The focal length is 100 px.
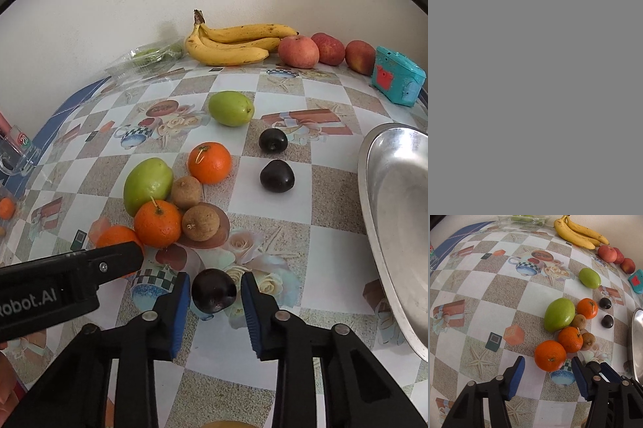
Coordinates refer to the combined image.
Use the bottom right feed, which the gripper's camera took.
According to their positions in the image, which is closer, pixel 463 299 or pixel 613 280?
pixel 463 299

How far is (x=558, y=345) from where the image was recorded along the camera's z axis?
11.7cm

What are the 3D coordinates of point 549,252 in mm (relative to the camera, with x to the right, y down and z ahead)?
(27, -173, 213)

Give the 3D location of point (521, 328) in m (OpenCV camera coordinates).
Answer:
(-0.022, 0.010, 0.147)

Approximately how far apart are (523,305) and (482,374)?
4.80 inches

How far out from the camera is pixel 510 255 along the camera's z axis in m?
0.193

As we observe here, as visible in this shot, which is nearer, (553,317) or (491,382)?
(491,382)

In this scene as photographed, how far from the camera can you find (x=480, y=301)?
151 millimetres

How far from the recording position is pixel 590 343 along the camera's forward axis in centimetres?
13.4

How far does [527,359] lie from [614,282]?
0.318 meters

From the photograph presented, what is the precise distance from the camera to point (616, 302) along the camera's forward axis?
0.202 meters

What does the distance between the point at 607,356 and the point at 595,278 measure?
157 mm

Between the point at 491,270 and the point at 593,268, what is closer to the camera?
the point at 491,270

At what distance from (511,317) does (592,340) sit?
0.413 ft

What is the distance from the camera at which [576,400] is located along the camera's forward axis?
0.121m

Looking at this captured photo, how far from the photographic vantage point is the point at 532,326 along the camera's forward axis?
15.1 cm

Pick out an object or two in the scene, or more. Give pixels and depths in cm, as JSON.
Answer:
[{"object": "big green mango", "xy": [559, 314], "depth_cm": 12.9}]

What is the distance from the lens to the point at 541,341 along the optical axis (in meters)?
0.146
